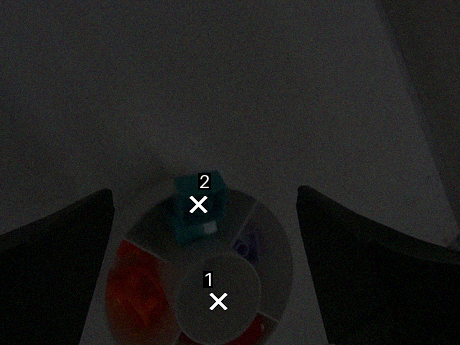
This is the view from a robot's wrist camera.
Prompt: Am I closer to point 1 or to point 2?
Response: point 2

